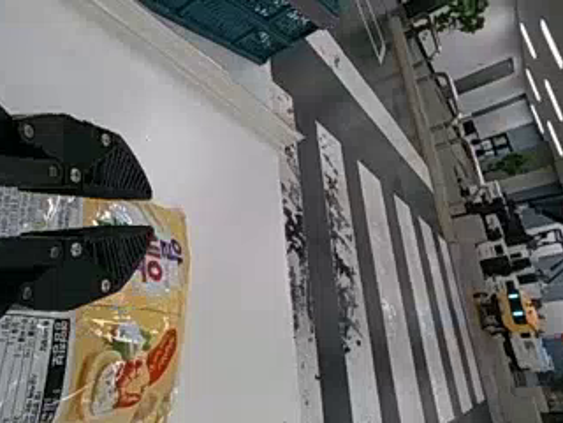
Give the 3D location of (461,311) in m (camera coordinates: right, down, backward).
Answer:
(2.527, 1.396, -5.411)

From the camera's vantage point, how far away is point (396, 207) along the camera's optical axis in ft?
13.513

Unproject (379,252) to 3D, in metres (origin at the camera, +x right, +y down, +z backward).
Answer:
(0.816, 0.346, -3.229)

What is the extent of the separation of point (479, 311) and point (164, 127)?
22.488 feet

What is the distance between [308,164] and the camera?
8.347 feet

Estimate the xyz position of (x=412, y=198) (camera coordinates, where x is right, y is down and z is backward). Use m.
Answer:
(1.637, -0.167, -4.823)

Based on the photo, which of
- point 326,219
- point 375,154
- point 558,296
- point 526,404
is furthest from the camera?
point 558,296

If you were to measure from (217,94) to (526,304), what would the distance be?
683.3 centimetres

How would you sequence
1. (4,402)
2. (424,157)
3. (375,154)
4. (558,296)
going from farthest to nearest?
(558,296) → (424,157) → (375,154) → (4,402)

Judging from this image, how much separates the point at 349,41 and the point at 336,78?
43.41 inches

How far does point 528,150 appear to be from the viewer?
11.824 m

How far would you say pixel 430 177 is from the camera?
249.05 inches

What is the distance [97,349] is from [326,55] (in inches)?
144.23

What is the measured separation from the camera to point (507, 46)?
10.133 m

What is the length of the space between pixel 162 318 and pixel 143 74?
0.277m

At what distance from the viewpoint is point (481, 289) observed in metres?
7.193

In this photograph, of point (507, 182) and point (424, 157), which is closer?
point (424, 157)

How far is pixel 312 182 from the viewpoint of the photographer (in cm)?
250.3

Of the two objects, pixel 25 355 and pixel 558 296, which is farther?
pixel 558 296

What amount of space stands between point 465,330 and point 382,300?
118.96 inches

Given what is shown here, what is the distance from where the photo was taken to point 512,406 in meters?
5.258

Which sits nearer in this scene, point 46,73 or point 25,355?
point 25,355

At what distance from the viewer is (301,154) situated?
98.32 inches
